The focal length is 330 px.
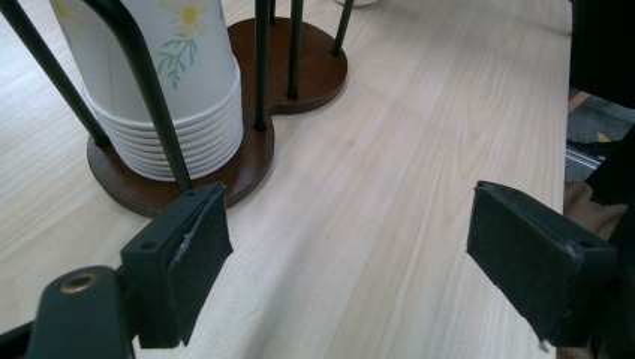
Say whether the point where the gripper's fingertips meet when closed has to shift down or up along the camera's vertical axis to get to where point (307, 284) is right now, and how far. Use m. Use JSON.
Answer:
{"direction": "down", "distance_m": 0.047}

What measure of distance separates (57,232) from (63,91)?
0.237ft

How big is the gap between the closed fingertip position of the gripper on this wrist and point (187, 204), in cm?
5.2

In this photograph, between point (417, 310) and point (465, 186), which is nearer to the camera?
point (417, 310)

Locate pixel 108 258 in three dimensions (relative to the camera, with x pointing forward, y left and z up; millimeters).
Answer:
(162, 105, -39)

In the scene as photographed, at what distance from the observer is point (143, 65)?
95 mm

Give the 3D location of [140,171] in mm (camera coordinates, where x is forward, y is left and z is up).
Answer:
(174, 96, 5)

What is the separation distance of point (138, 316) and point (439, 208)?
0.183 m

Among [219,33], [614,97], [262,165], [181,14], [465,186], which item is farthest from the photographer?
[614,97]

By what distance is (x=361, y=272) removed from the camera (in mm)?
177

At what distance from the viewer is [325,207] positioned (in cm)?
19.7

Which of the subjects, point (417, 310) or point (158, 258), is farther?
point (417, 310)

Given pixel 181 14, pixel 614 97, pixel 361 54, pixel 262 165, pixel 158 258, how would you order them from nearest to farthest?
pixel 158 258
pixel 181 14
pixel 262 165
pixel 361 54
pixel 614 97

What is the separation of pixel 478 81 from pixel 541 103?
5.8 centimetres

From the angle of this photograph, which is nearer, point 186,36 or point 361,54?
point 186,36

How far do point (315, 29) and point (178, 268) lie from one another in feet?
0.847

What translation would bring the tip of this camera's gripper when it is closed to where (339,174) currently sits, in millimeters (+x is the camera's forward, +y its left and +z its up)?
(98, -4, 11)

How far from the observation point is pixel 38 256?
159 millimetres

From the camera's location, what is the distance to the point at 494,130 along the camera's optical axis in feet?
0.841

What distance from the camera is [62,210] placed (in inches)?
6.81

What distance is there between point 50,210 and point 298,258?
13.5cm

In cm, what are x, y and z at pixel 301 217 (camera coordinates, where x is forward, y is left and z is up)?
(19.0, 0.9, -2.2)

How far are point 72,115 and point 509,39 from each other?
0.397 metres

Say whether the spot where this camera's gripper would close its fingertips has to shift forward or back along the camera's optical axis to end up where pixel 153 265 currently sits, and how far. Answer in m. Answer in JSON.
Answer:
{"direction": "back", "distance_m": 0.050}

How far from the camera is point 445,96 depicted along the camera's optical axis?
0.890 ft

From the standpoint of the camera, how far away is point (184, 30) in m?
0.119

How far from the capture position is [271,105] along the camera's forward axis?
223 millimetres
